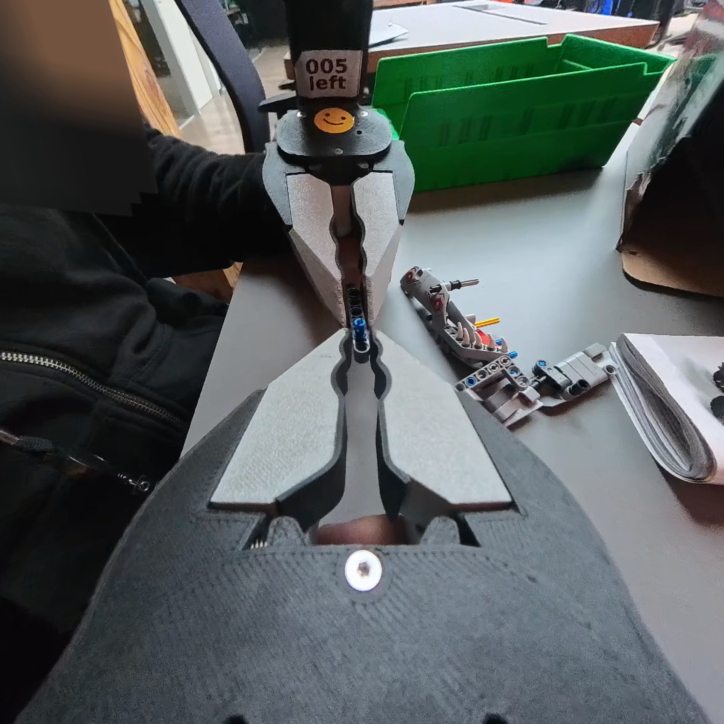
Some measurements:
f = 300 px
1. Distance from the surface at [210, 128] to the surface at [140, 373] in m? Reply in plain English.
Somewhere around 4.2 metres.
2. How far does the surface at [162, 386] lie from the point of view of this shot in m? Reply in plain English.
The surface at [162, 386] sits about 0.2 metres away.
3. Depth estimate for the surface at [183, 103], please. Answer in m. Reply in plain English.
The camera is 3.5 metres from the surface at [183, 103].
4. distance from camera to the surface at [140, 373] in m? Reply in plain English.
That's 0.2 metres.
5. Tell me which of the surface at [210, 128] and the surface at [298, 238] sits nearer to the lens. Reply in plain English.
Closer: the surface at [298, 238]
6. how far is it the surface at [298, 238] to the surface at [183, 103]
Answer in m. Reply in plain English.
Roughly 4.9 metres in a straight line.
